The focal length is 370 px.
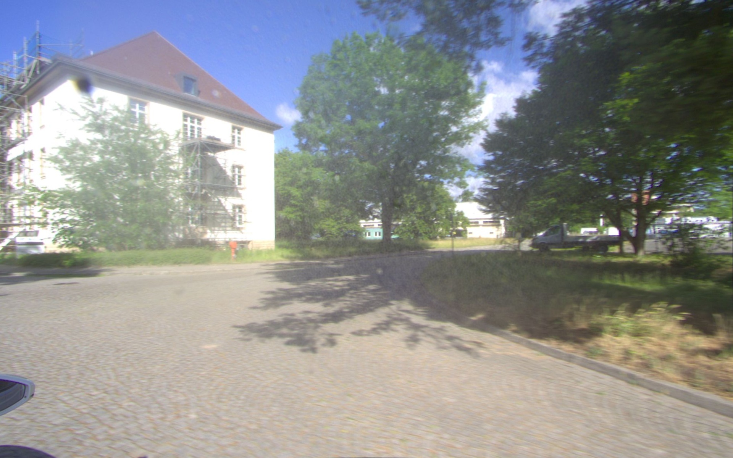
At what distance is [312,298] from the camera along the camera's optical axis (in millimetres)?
9305

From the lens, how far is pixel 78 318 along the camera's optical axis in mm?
6844

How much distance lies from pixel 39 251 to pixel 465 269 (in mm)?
25563

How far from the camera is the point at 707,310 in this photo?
557cm

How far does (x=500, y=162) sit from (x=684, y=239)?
9.92 metres

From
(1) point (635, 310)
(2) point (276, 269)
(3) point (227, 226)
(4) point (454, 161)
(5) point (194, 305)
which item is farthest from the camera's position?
(3) point (227, 226)

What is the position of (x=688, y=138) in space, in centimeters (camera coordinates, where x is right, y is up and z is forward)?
(417, 121, 486)

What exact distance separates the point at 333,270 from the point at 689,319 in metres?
12.5

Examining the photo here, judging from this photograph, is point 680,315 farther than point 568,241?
No

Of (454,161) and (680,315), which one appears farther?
(454,161)

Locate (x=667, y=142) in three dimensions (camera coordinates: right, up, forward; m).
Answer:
(3.88, 1.16, 4.83)

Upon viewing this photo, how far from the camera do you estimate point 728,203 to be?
628 inches

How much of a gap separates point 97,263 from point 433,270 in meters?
16.4

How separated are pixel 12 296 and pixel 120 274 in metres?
7.43

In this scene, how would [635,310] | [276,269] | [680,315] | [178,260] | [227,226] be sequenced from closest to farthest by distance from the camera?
1. [680,315]
2. [635,310]
3. [276,269]
4. [178,260]
5. [227,226]

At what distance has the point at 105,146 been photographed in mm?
21146

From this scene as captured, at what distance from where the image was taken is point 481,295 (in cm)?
851

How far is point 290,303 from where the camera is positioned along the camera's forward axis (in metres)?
8.48

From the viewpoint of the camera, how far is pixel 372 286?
1157 centimetres

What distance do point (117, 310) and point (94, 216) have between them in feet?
53.0

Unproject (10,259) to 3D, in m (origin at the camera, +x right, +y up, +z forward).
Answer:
(-20.32, -1.29, 21.38)

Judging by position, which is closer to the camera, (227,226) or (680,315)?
(680,315)

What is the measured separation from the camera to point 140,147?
66.4 feet
